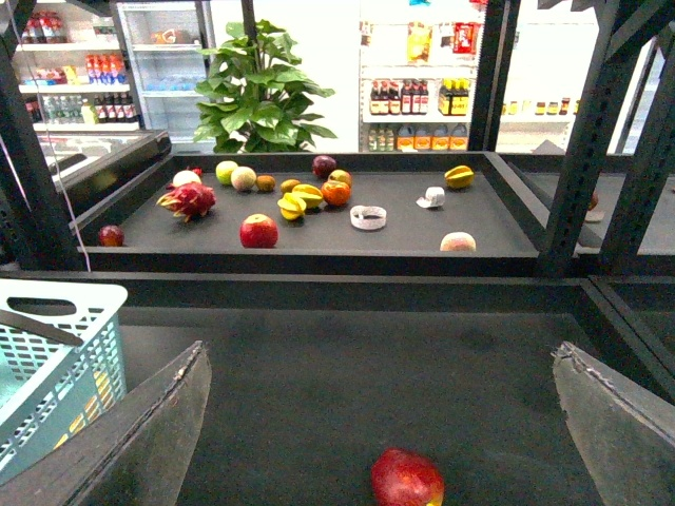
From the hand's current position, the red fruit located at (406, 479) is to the right.
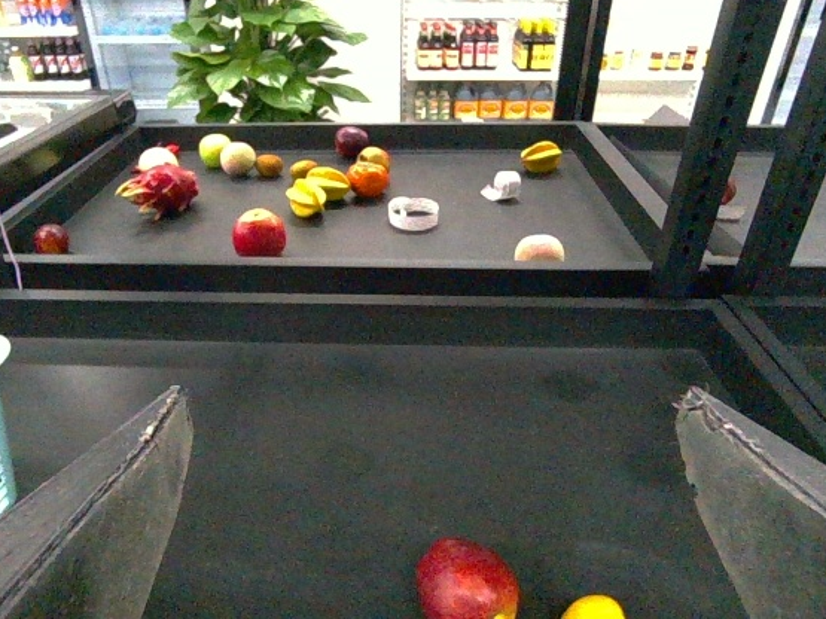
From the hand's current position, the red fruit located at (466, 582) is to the right.
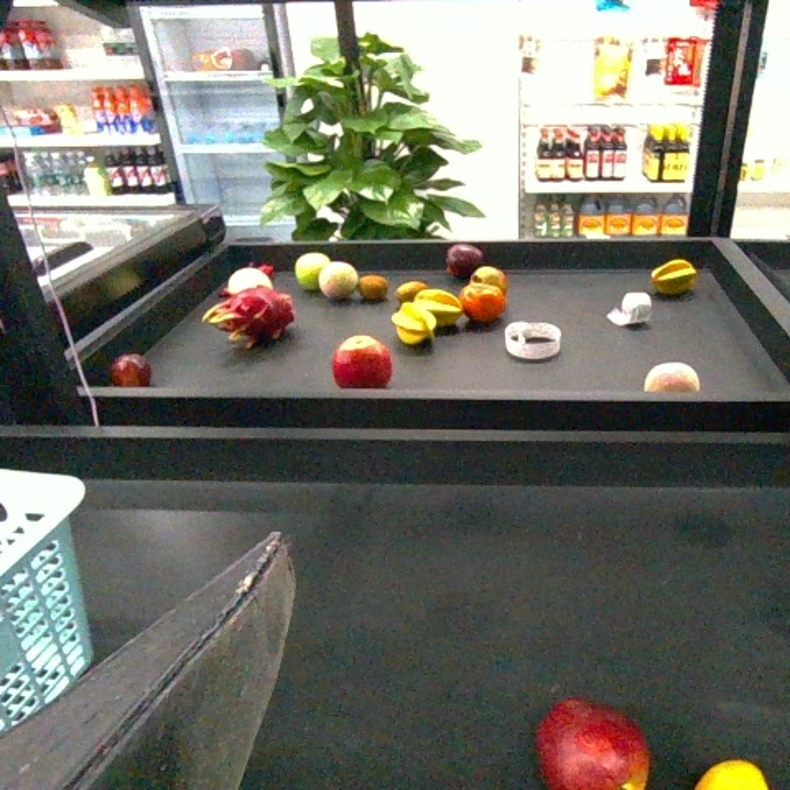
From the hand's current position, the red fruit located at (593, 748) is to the right.
